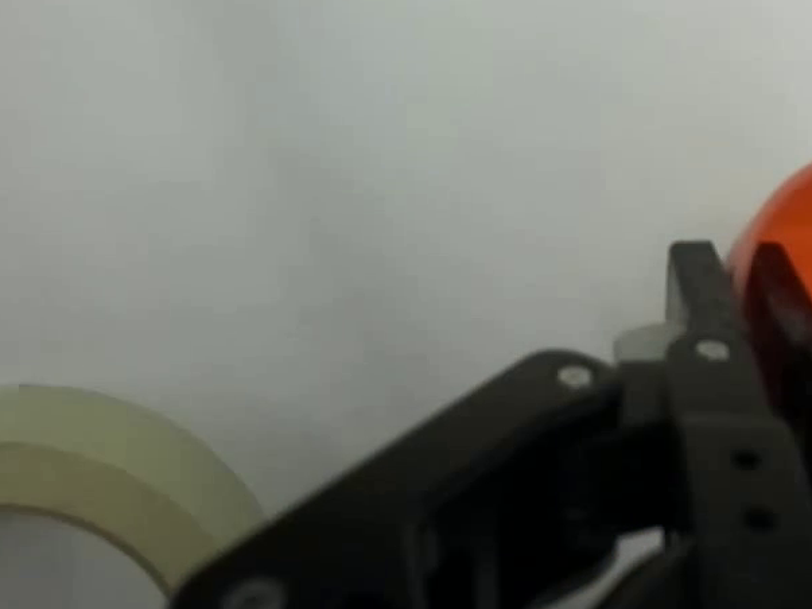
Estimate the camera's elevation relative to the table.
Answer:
9.0 inches
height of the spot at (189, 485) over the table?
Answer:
0.7 inches
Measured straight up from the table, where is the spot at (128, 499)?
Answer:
1.0 inches
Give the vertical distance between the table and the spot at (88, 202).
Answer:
0.0 inches
